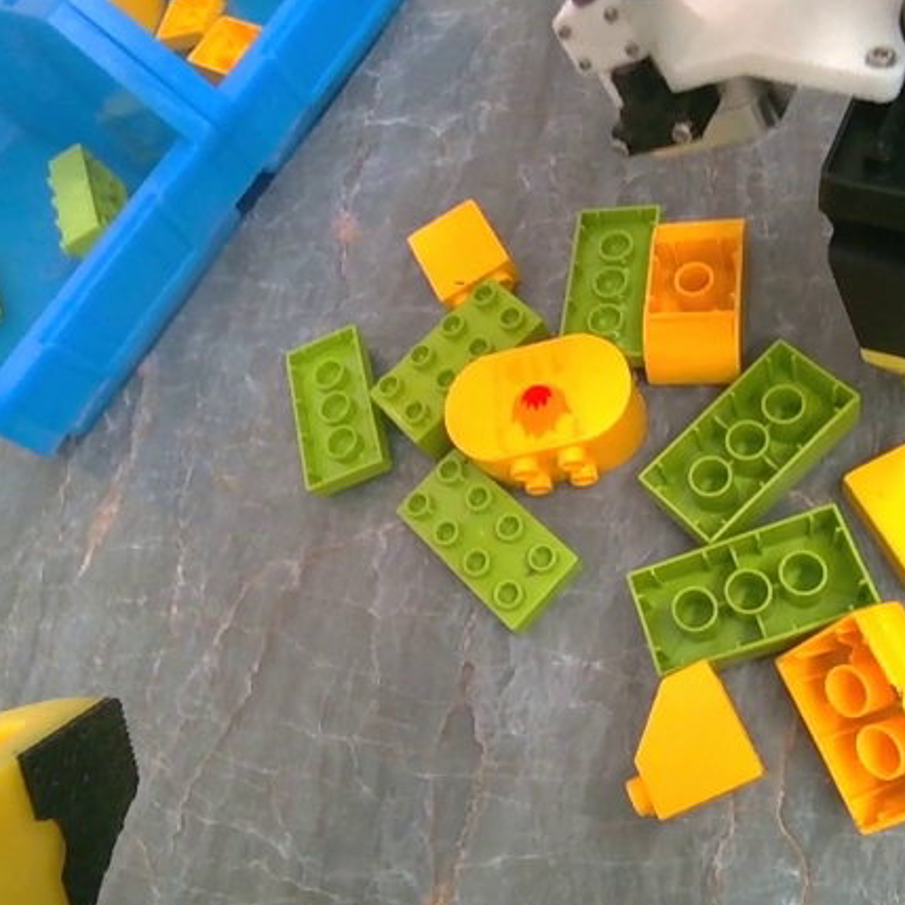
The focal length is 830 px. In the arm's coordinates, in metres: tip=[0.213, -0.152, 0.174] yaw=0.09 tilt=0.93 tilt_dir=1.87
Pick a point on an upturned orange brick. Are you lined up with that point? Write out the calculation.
Upturned orange brick: pixel (695, 300)
Spot straight below the gripper: (686, 792)
Error right in the image: about 0.015 m
Error up in the image: about 0.152 m
Image right, in the arm's axes = (cos(yaw), sin(yaw)) = (cos(0.09), sin(0.09)) = (0.996, 0.090)
Image up, in the arm's axes = (-sin(yaw), cos(yaw)) = (-0.090, 0.996)
Move = error right * image right + error up * image up = 0.015 * (0.996, 0.090) + 0.152 * (-0.090, 0.996) = (0.001, 0.153) m
Goal = tip + move = (0.213, -0.152) + (0.001, 0.153) = (0.214, 0.001) m
Length of the move = sqrt(0.001^2 + 0.153^2) = 0.153 m
Lined up (within 0.02 m)? 0.153 >= 0.02, so no
